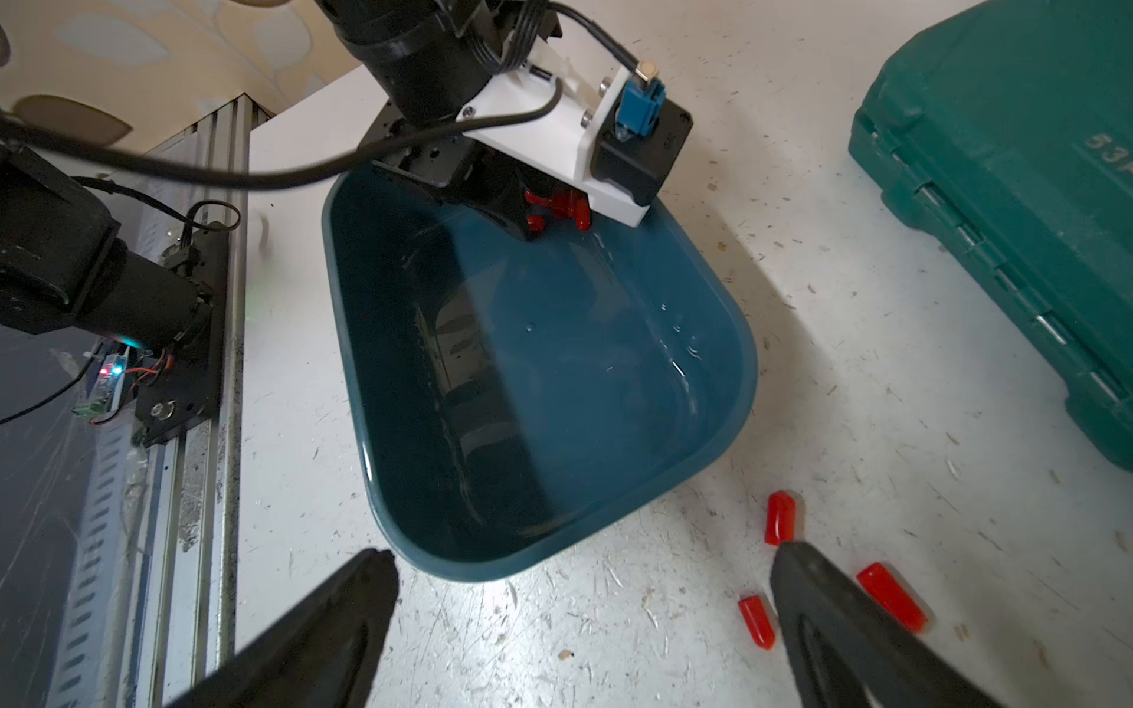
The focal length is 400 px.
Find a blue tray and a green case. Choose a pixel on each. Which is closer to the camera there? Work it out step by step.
Blue tray: pixel (552, 367), depth ≈ 24.4 cm
Green case: pixel (993, 134), depth ≈ 17.2 cm
Compare the depths: 17.2 < 24.4
Closer: green case
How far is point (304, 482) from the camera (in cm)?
26.2
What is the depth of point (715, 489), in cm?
19.9
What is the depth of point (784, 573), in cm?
9.3
